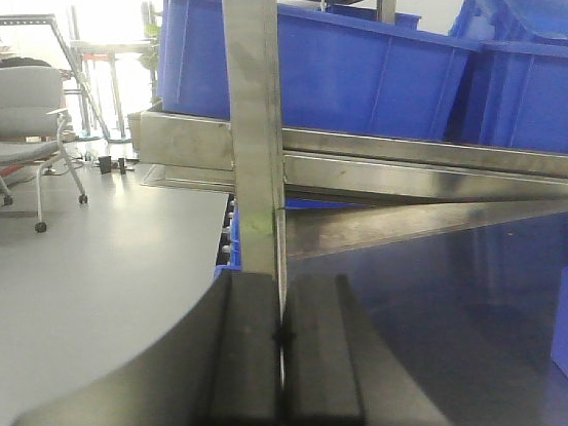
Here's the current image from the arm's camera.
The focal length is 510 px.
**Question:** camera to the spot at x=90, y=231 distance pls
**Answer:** About 236.5 cm

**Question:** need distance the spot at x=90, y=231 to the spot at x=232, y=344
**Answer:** About 244.6 cm

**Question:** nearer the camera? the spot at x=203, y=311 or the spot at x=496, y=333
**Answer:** The spot at x=203, y=311

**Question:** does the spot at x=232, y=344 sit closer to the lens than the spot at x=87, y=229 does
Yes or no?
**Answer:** Yes

